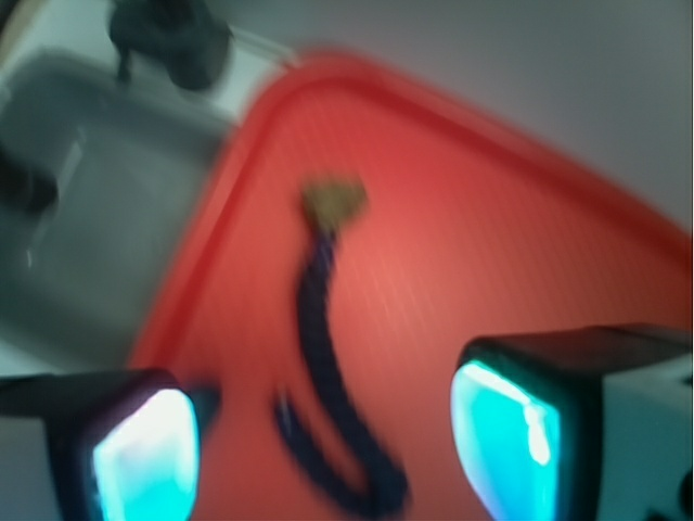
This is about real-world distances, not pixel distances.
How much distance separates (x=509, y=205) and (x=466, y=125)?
56 mm

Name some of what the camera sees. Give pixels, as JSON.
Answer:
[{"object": "sink", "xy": [76, 217]}]

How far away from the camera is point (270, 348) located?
0.651 ft

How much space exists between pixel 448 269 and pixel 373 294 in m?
0.046

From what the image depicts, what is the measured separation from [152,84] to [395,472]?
0.885 ft

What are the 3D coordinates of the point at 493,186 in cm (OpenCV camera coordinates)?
(10.0, -4.8, 21.4)

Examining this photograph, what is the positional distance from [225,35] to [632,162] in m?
0.277

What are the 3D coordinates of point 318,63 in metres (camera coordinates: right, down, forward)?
(-0.007, -0.121, 0.210)

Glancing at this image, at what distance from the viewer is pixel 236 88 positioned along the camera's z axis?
8.39 inches

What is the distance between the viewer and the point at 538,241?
0.212 metres

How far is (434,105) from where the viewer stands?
0.704 ft

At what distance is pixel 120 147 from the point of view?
221mm

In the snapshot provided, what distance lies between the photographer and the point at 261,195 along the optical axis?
0.206 metres

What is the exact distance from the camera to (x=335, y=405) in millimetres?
198

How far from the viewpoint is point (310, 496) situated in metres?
0.193
